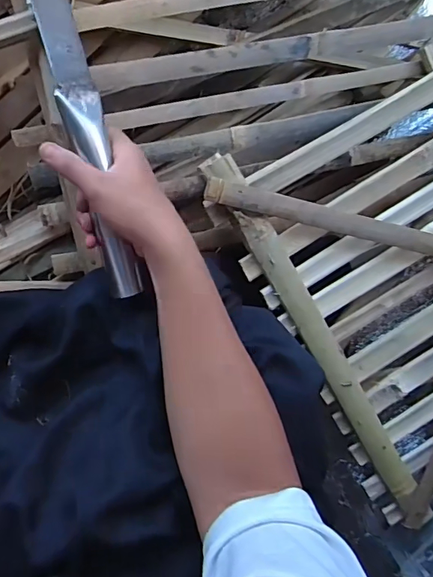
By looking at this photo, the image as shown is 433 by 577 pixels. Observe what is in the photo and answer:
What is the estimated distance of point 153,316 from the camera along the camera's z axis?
0.386m

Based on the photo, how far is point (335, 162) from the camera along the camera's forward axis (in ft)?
1.618

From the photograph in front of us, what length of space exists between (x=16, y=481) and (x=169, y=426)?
5.82 inches

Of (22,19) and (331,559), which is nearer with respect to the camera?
(331,559)

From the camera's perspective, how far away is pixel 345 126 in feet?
1.524

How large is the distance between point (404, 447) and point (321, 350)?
0.238m

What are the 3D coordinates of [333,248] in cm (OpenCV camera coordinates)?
(12.3, -4.2, 49.3)

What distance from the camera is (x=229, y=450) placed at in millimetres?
352

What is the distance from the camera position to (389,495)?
1.932ft

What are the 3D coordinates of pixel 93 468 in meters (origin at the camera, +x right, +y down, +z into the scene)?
(-0.106, 0.153, 0.389)

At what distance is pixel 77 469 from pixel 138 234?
211 millimetres

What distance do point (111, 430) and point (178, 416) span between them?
0.230 feet

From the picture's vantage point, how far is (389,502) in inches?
23.42

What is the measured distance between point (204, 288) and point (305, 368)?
0.493 feet

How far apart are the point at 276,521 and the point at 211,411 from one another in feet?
0.282

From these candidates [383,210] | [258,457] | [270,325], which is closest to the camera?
[258,457]

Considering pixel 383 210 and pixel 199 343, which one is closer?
pixel 199 343

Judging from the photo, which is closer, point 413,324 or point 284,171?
point 284,171

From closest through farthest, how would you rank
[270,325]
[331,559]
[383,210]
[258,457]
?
[331,559] → [258,457] → [270,325] → [383,210]

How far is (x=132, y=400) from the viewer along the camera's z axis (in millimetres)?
406

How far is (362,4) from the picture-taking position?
18.16 inches

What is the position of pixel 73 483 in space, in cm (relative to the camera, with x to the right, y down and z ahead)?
(-12.2, 16.5, 38.4)

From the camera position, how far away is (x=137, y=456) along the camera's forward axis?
1.261 feet
